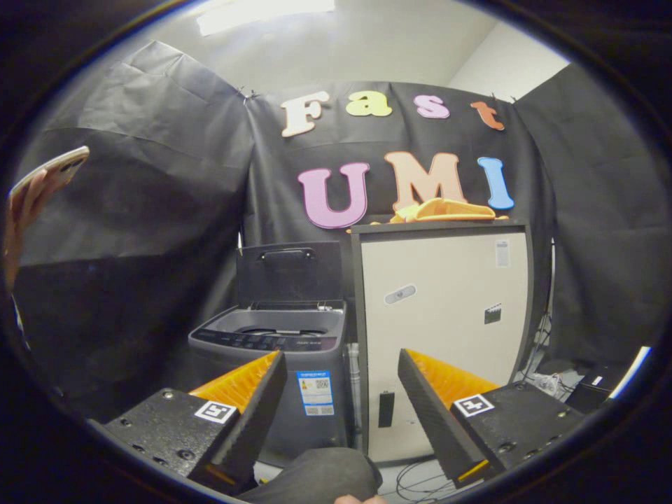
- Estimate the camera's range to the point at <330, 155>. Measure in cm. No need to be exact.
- Around 95 cm.
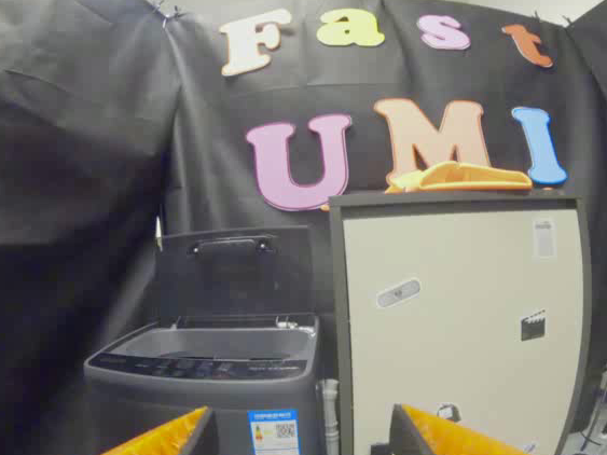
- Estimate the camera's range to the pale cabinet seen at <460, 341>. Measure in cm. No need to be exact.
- Around 39 cm.
